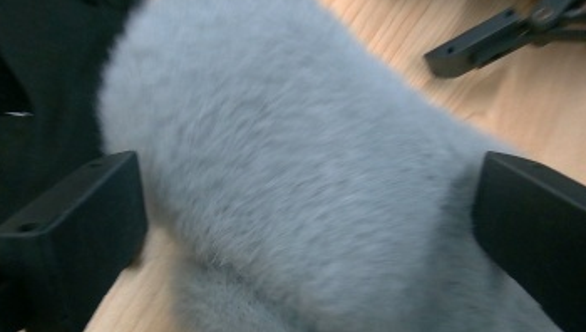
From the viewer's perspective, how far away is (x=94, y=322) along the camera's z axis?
12.1 cm

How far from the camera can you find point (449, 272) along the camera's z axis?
0.10 meters

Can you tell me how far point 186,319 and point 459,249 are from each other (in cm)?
9.0

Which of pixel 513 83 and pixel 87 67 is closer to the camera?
pixel 87 67

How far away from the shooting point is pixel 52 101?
13.4 cm

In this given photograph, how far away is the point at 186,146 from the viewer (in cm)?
10.3

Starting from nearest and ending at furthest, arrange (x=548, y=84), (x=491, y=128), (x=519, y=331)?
(x=519, y=331) → (x=491, y=128) → (x=548, y=84)

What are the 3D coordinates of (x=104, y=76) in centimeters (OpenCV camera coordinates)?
(-7.6, -3.6, 14.5)

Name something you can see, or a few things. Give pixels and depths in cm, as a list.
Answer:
- towel (305, 181): 10.0 cm

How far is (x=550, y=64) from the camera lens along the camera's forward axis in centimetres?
22.2

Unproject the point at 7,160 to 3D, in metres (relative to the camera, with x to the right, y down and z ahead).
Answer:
(-0.098, -0.002, 0.121)

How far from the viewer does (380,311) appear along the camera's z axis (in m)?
0.09

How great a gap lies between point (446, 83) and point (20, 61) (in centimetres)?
19.7

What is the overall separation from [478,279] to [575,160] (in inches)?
5.66

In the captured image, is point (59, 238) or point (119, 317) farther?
point (119, 317)

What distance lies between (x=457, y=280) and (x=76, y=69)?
6.05 inches

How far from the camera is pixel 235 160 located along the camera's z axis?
0.10m

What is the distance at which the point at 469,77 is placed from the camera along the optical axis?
204 millimetres
